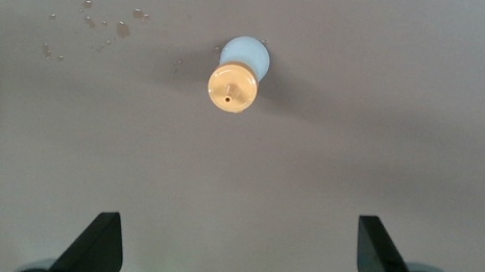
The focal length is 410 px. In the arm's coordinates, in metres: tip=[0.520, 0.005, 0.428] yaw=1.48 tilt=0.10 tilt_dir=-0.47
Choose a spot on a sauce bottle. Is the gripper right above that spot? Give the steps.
Sauce bottle: pixel (233, 81)
Spot straight below the gripper: (269, 58)
Offset right in the image: about -0.035 m
Offset up in the image: about 0.000 m
Image right, in the arm's axes = (cos(yaw), sin(yaw)) = (cos(1.48), sin(1.48)) = (0.091, 0.996)
Image up, in the arm's axes = (-sin(yaw), cos(yaw)) = (-0.996, 0.091)
Move = offset right * image right + offset up * image up = -0.035 * (0.091, 0.996) + 0.000 * (-0.996, 0.091) = (-0.003, -0.035) m
New position = tip + move = (0.520, 0.005) + (-0.003, -0.035) = (0.517, -0.030) m
Distance to move = sqrt((-0.003)^2 + (-0.035)^2) = 0.035 m
Lined up (within 0.02 m)? 0.035 >= 0.02, so no
